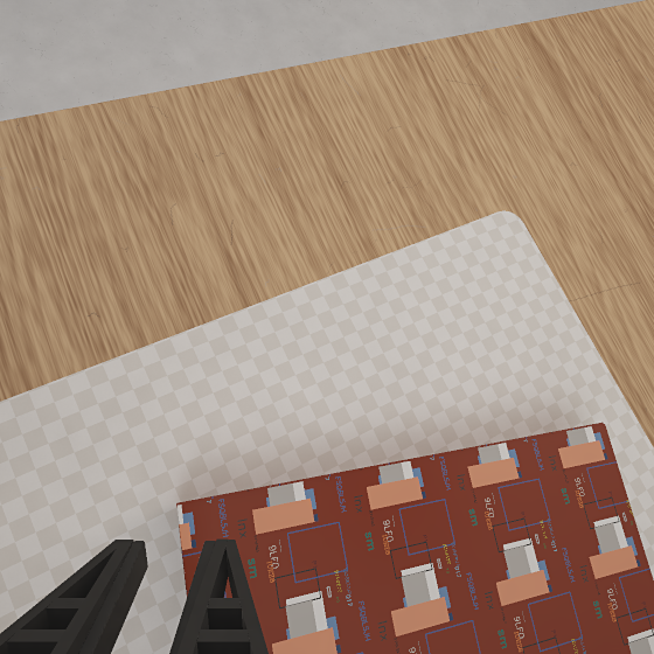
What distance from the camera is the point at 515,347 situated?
1.092 ft

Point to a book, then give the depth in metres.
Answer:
(444, 552), 0.261 metres

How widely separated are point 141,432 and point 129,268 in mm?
83

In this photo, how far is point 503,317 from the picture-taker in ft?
1.11

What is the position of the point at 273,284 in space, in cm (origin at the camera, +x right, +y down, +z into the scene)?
(-2.8, -2.3, 30.6)

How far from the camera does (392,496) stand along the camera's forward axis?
26.2 centimetres

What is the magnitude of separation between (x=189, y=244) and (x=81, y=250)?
53mm

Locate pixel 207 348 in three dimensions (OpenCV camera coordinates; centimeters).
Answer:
(-6.0, 1.1, 28.6)

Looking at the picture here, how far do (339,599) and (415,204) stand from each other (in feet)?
0.72

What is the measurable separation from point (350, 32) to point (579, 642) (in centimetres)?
165.4

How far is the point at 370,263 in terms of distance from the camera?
1.067ft

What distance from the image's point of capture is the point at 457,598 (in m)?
0.26

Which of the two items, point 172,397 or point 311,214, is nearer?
point 172,397

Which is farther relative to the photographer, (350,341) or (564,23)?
(564,23)

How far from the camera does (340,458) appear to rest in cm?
28.7

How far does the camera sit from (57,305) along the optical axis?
275 mm

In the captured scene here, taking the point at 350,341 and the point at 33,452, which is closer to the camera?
the point at 33,452

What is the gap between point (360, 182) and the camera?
1.116ft
